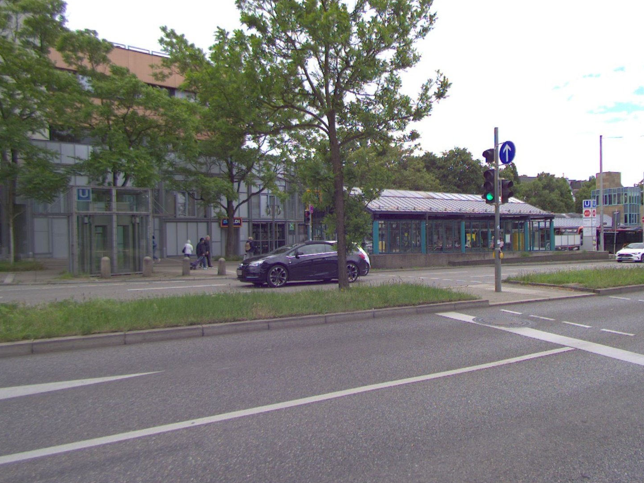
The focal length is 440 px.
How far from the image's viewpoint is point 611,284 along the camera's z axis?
1120 cm

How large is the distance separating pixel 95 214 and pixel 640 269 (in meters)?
20.6

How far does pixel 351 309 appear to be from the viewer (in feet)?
25.6

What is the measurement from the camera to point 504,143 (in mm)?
11010

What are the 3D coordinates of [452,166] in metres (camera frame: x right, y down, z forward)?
(21.00, -11.50, 68.49)

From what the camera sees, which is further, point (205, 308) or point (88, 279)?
point (88, 279)

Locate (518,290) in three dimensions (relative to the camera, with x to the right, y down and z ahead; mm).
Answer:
(5027, 1205, 10796)

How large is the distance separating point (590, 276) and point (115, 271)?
17.3 m

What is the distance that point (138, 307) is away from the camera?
6.98m

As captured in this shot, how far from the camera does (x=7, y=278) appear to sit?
54.3 ft

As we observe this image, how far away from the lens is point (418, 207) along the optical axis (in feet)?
83.1

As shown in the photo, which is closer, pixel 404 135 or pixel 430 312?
pixel 430 312

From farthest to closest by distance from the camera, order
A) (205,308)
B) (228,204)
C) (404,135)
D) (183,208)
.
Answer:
(183,208) > (228,204) > (404,135) > (205,308)

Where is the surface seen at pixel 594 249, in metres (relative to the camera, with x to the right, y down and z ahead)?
(21.75, 0.64, 33.07)

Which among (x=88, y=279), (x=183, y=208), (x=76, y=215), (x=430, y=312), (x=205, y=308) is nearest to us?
(x=205, y=308)

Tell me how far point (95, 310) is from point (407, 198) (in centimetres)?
2204

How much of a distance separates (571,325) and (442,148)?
230 feet

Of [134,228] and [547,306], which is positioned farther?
[134,228]

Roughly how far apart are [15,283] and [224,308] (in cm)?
1231

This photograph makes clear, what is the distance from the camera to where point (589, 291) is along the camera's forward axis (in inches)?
421

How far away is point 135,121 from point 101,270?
10569 millimetres

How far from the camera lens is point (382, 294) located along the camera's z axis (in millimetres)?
8531

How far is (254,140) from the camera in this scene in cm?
824
